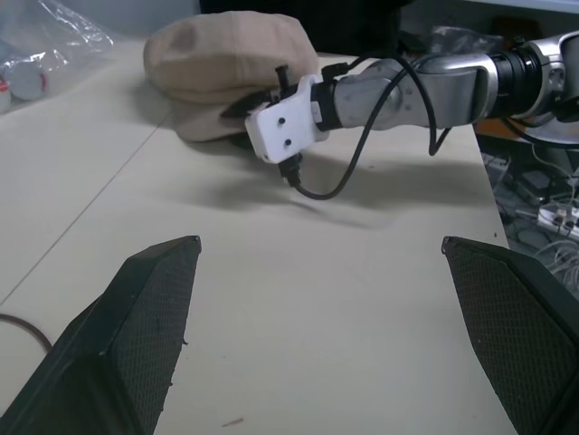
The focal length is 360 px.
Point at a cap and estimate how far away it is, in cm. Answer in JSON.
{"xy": [208, 61], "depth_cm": 39.5}
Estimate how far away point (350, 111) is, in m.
0.31
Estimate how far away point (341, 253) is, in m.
0.31
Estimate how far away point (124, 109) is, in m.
0.47
